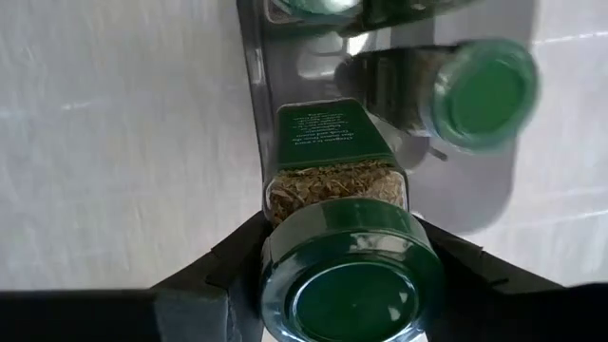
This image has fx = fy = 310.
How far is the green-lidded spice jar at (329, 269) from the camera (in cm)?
7.1
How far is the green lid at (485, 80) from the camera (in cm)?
12.5
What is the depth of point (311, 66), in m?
0.222
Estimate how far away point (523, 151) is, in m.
0.262
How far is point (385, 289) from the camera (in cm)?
7.1
